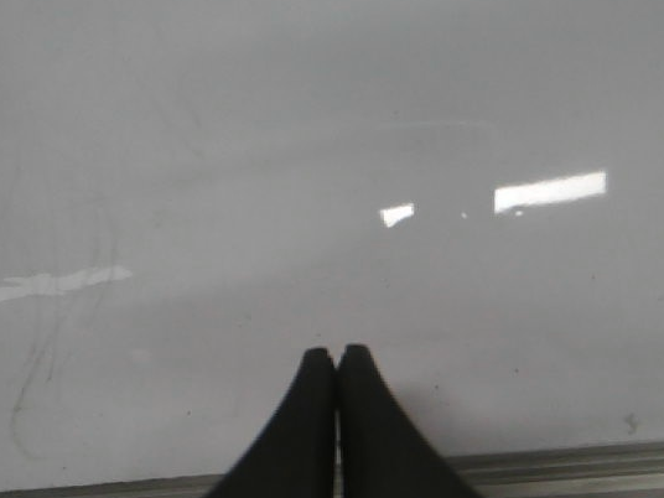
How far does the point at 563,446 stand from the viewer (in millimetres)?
172

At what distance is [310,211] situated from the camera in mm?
175

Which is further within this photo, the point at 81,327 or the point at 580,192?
the point at 81,327

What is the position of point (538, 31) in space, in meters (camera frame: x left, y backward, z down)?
(-0.054, -0.157, -0.057)

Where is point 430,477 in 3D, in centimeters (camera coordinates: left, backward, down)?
(-1.2, -7.2, 2.7)

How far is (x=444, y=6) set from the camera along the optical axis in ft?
0.527

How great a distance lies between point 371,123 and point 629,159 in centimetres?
6.9

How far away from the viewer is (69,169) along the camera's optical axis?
0.187 m

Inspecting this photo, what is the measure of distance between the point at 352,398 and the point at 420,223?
3.40 inches

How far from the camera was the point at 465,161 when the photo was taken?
0.543 ft

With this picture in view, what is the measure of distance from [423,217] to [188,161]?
0.232 ft

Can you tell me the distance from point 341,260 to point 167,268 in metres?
0.054

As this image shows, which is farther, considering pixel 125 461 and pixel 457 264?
pixel 125 461

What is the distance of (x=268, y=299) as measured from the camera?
0.181m

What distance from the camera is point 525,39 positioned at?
0.158 metres

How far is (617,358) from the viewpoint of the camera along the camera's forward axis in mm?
166

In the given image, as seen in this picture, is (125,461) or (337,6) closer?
(337,6)

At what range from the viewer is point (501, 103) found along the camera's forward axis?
0.162 metres

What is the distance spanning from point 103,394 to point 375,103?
0.407 feet

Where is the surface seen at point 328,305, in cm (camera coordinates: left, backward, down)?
(0.1, -17.8, 1.6)

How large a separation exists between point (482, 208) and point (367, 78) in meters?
0.048
